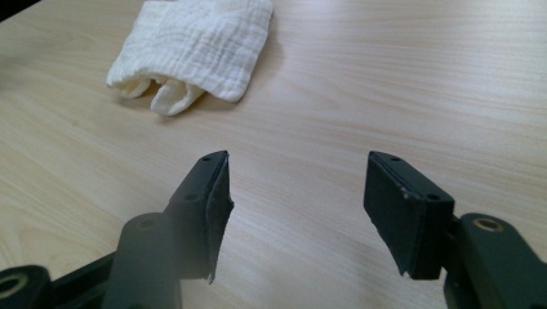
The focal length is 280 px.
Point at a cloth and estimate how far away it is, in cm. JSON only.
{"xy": [192, 46], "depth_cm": 21.2}
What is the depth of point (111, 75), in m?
0.231
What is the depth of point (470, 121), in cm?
16.3
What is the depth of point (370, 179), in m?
0.095
